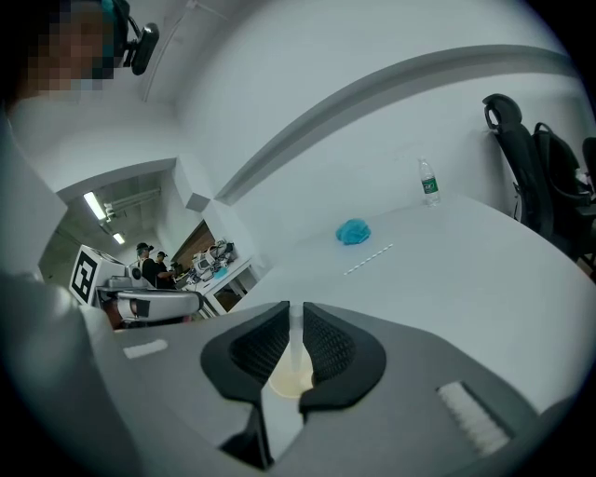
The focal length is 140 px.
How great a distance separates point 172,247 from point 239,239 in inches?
149.47

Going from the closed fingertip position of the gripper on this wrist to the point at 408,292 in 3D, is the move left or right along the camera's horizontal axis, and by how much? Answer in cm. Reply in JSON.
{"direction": "right", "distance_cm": 23.7}

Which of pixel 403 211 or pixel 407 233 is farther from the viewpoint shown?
pixel 403 211

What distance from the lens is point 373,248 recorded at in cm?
46.7

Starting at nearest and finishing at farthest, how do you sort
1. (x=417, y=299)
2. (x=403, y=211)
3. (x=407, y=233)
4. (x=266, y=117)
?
(x=417, y=299) → (x=407, y=233) → (x=403, y=211) → (x=266, y=117)

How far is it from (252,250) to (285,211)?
69.0cm

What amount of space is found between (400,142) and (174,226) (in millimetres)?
4103

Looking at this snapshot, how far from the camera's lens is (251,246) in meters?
1.60

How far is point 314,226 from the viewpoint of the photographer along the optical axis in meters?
1.12

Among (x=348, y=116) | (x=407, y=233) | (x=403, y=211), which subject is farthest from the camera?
(x=348, y=116)

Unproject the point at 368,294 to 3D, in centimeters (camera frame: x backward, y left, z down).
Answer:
(-29.8, -16.4, 14.0)

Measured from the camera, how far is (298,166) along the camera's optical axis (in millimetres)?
988

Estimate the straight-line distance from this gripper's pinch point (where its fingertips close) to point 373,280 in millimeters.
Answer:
307

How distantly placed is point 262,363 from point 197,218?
8.103 ft

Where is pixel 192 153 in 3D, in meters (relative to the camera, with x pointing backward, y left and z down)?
(-1.277, 1.243, -0.959)

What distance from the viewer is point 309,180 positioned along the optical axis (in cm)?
99.3

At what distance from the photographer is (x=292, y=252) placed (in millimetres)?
874

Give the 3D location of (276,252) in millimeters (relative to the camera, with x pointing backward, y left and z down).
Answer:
(-1459, 237, 176)

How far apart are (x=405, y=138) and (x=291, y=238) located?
1.13 metres

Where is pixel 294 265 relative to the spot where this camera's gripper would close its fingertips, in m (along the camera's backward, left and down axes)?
(-0.555, 0.012, 0.093)

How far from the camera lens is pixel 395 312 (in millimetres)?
219

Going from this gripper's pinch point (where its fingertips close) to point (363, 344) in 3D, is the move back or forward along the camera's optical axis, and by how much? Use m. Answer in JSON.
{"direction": "back", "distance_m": 0.057}

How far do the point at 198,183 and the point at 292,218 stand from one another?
3.688ft

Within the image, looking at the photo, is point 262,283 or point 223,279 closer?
point 262,283

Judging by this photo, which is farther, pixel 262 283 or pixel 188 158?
pixel 188 158

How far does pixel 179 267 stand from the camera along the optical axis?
12.648ft

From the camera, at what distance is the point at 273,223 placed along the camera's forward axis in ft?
4.33
